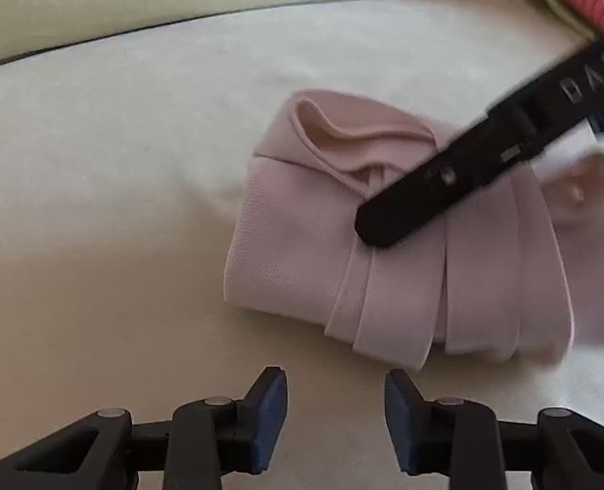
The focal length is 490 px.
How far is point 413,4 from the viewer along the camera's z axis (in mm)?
492

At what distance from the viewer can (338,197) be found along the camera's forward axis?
0.16 meters

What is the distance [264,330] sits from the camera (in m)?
0.20

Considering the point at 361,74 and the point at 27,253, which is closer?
the point at 27,253

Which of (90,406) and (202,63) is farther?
(202,63)

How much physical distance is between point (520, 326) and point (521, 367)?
4.4 cm

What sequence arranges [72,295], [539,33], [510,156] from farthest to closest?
[539,33] > [72,295] > [510,156]

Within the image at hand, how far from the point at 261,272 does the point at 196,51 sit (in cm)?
28.1

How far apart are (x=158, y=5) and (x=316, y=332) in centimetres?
37.1

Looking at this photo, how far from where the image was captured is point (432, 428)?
96 millimetres

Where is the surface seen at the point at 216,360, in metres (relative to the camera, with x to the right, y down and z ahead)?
(-0.034, 0.046, 0.190)

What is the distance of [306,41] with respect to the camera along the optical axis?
0.39 m

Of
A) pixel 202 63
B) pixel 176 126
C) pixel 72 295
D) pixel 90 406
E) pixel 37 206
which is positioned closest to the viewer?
pixel 90 406

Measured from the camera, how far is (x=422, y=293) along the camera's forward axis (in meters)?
0.15

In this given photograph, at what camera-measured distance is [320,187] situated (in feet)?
0.52

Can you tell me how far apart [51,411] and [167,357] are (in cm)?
5.5

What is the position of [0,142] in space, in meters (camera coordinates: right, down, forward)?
(-0.205, -0.071, 0.285)

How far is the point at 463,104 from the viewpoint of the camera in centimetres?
34.4

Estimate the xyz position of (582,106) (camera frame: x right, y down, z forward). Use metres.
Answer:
(0.077, -0.040, 0.118)

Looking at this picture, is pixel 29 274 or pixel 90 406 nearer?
pixel 90 406

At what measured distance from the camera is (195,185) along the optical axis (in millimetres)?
259

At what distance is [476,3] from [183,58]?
386mm

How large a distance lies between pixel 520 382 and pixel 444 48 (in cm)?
33.1
